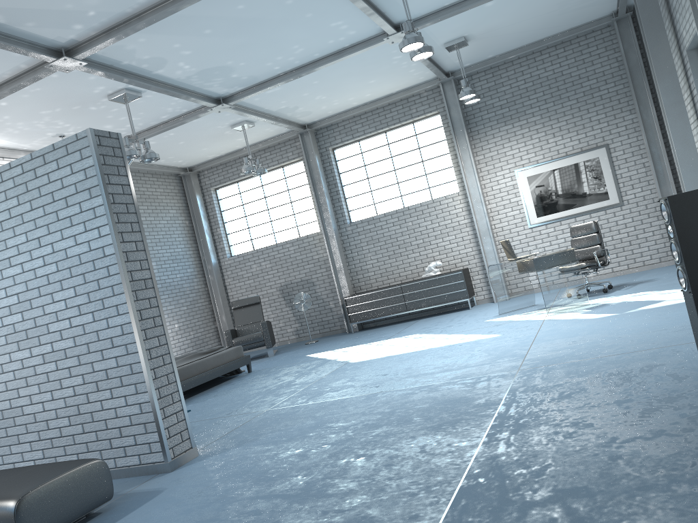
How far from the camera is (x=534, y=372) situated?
454cm

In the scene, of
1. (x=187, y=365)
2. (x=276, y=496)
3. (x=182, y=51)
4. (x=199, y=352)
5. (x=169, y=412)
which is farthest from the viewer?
(x=199, y=352)

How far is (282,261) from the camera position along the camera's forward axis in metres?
12.1

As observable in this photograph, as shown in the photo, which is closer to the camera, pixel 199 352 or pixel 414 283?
pixel 199 352

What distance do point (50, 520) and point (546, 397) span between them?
297cm

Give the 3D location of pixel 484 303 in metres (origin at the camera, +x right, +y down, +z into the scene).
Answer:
(2.37, 0.73, 10.59)

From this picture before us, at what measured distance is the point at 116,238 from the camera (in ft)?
14.0

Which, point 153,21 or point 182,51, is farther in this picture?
point 182,51

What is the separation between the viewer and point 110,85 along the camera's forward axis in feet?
24.3

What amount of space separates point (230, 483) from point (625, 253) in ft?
26.5

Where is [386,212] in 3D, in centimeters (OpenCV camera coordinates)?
(70, -93, 1138)

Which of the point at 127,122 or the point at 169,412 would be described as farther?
the point at 127,122

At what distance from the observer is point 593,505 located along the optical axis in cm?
223

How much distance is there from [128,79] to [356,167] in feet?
17.2

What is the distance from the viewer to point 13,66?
6.31 m

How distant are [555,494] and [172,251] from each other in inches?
408

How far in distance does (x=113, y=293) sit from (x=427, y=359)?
3.26 m

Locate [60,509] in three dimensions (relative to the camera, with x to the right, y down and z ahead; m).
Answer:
(-1.61, 1.38, 3.36)

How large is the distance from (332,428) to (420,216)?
7027 mm

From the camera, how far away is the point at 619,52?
9.51m

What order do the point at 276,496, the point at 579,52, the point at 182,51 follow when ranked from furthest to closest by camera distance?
1. the point at 579,52
2. the point at 182,51
3. the point at 276,496

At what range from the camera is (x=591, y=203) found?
981 cm

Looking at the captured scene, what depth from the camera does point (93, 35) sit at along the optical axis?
606 cm
